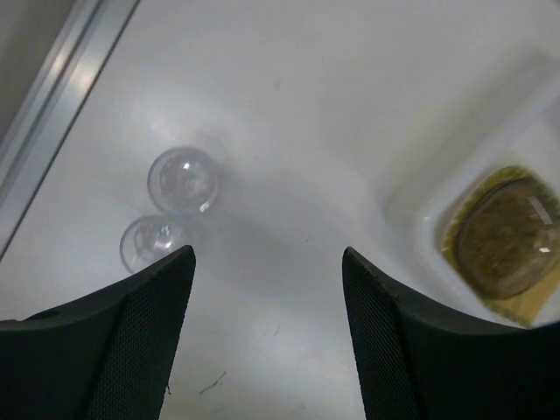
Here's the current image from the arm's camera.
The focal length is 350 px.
What's the as-the-crow-flies distance from the surface at (374, 189) to the surface at (339, 116)? Give it in centimetres. Digits only. 9.9
Given the surface at (73, 87) and the surface at (184, 365), return the one farther from the camera. surface at (184, 365)
From the camera's point of view, is the surface at (339, 116) or the surface at (454, 175) farther away? surface at (339, 116)
